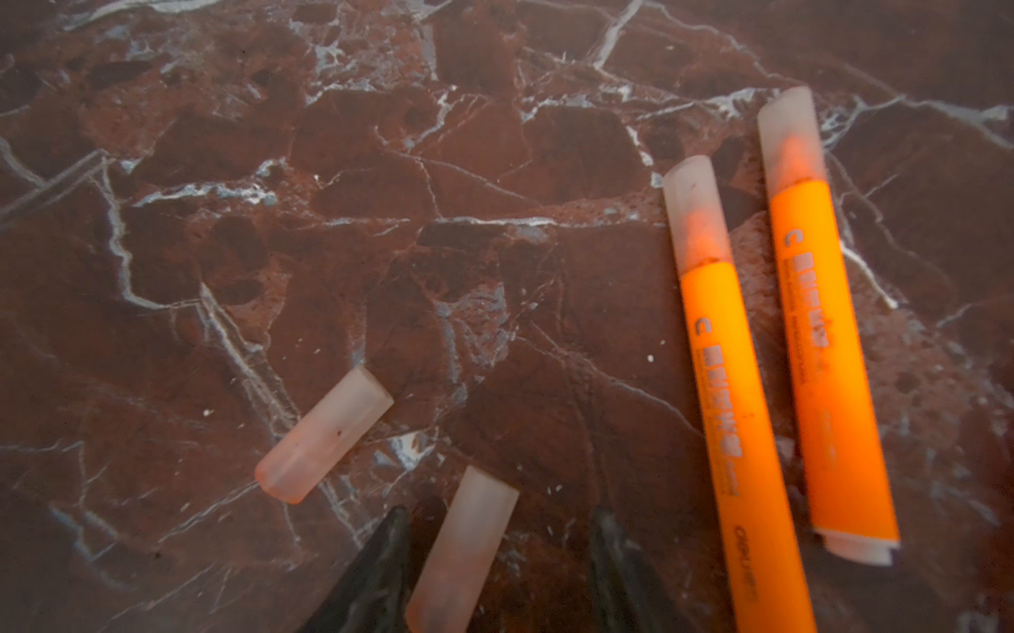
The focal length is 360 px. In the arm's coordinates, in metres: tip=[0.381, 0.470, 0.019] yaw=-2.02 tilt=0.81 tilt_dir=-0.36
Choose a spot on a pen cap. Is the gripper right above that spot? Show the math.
Pen cap: pixel (460, 553)
Where the gripper would land: (491, 520)
Error right in the image ≈ -0.008 m
Error up in the image ≈ -0.008 m
Image right, in the arm's axes = (cos(yaw), sin(yaw)) = (cos(-2.02), sin(-2.02)) = (-0.434, -0.901)
Image up, in the arm's axes = (-sin(yaw), cos(yaw)) = (0.901, -0.434)
Move = error right · image right + error up · image up = -0.008 · (-0.434, -0.901) + (-0.008) · (0.901, -0.434) = (-0.004, 0.011) m
New position = tip + move = (0.381, 0.470) + (-0.004, 0.011) = (0.377, 0.481) m
Length of the move = √((-0.004)² + 0.011²) = 0.012 m
Lined up (within 0.02 m)? 0.012 < 0.02, so yes
